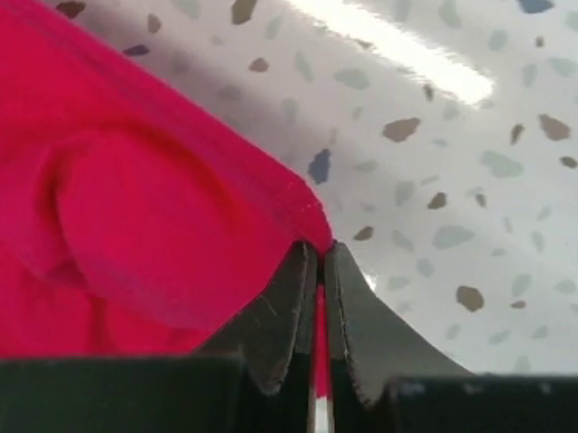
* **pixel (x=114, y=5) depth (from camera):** 14.0 inches
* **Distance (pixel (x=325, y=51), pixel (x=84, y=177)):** 6.1 inches
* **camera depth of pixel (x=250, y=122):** 14.3 inches
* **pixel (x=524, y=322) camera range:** 14.7 inches
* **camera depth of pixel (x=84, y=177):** 13.6 inches
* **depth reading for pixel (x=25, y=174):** 13.8 inches
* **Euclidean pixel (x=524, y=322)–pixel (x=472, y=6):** 7.7 inches
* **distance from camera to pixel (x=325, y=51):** 13.7 inches
